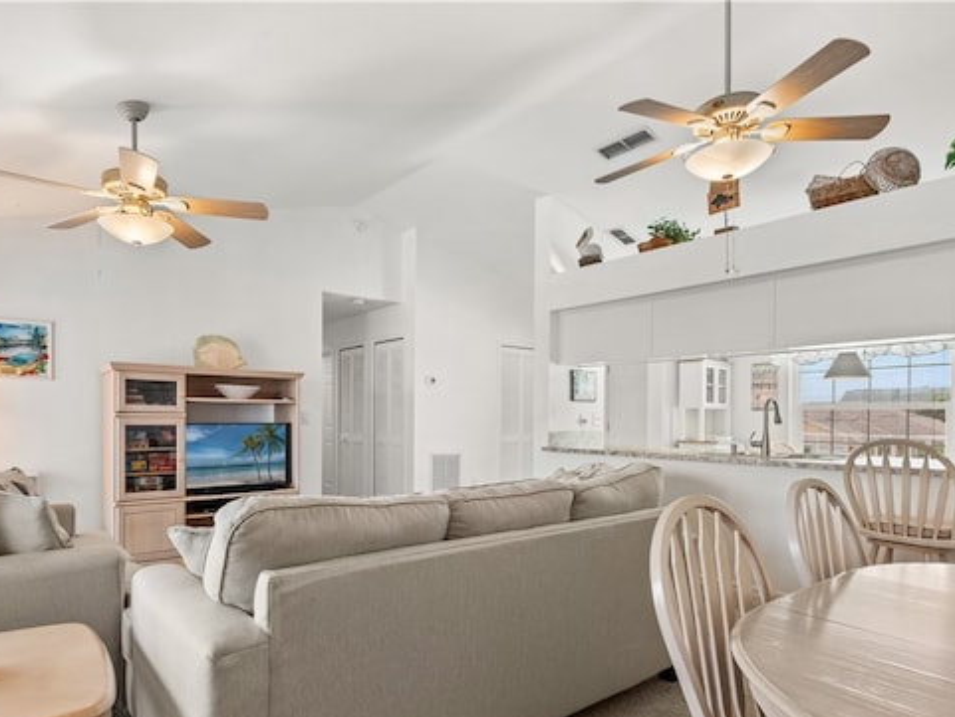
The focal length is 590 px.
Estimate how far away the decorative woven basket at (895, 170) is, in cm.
305.9
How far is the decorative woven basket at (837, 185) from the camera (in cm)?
326.2
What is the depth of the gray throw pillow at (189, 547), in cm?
174.9
